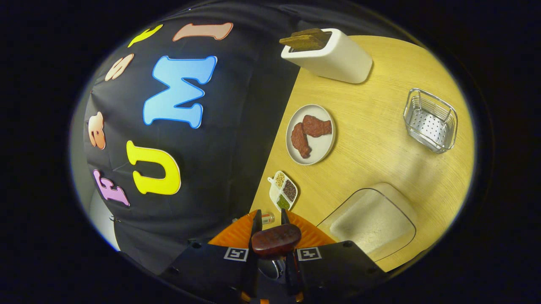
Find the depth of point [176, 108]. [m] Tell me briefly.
Point [176, 108] has a depth from the camera of 0.438 m.

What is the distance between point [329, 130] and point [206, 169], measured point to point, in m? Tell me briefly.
The estimated distance from point [206, 169] to point [329, 130] is 0.565 m.

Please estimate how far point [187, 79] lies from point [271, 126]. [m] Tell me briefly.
Point [187, 79] and point [271, 126] sit about 0.479 m from each other.

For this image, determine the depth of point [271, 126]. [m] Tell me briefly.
Seen from the camera, point [271, 126] lies at a depth of 0.644 m.

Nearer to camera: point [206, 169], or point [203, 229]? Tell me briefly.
Between point [206, 169] and point [203, 229], the lens is nearest to point [206, 169].

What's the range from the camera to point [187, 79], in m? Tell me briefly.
In camera coordinates, point [187, 79] has a depth of 0.406 m.

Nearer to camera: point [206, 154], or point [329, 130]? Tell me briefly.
Comparing how far point [206, 154] and point [329, 130] are from the camera, the nearer is point [329, 130].

